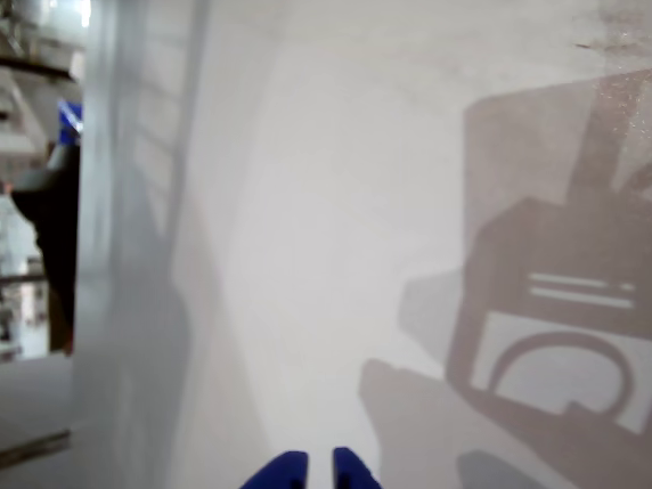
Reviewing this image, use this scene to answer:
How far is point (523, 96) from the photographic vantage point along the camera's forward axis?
3.07 inches

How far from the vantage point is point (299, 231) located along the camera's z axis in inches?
5.41

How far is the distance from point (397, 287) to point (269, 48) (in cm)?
9.3

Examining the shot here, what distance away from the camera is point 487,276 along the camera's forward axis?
8.8 cm

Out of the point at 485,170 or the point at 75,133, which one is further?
the point at 75,133

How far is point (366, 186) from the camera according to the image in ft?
0.364

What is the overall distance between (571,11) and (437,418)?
0.093 metres

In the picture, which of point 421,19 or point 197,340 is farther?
point 197,340

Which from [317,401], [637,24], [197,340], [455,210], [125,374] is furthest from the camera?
[125,374]

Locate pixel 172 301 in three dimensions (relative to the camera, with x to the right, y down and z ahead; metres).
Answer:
(-0.090, 0.034, 0.231)

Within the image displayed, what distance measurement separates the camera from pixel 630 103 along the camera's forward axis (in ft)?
0.216

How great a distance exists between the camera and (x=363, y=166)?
0.365 ft

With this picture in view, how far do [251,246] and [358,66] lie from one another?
3.27 inches

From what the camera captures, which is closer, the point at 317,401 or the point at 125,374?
the point at 317,401

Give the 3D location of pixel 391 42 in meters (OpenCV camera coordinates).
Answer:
(0.016, -0.049, 0.099)

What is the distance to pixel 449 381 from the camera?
99mm

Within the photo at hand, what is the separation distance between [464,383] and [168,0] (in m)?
0.210

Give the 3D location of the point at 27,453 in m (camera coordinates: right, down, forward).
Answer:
(-0.367, 0.257, 0.468)

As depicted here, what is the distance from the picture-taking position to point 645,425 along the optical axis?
0.069 meters

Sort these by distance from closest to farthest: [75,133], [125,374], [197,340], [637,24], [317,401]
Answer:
[637,24] → [317,401] → [197,340] → [125,374] → [75,133]

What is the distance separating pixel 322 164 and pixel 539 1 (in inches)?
2.65

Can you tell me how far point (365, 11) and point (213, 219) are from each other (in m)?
0.111

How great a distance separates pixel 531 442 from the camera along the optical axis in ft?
0.278
